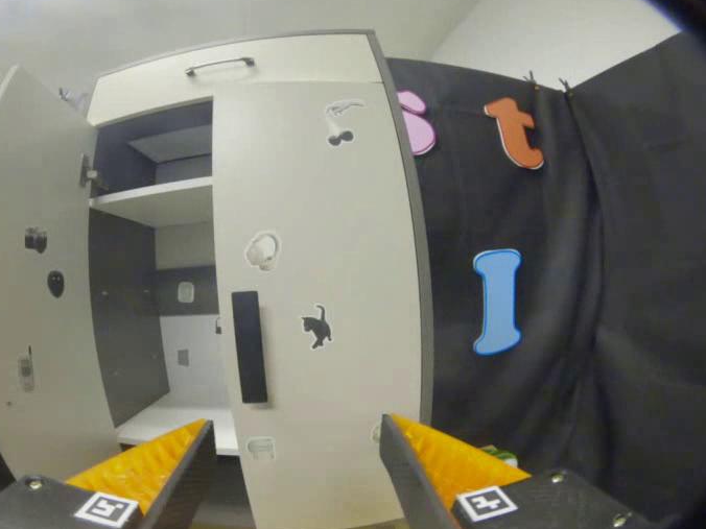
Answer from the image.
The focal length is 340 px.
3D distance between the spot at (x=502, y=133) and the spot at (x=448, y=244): 447 millimeters
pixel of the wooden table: not in view
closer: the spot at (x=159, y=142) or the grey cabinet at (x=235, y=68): the grey cabinet at (x=235, y=68)
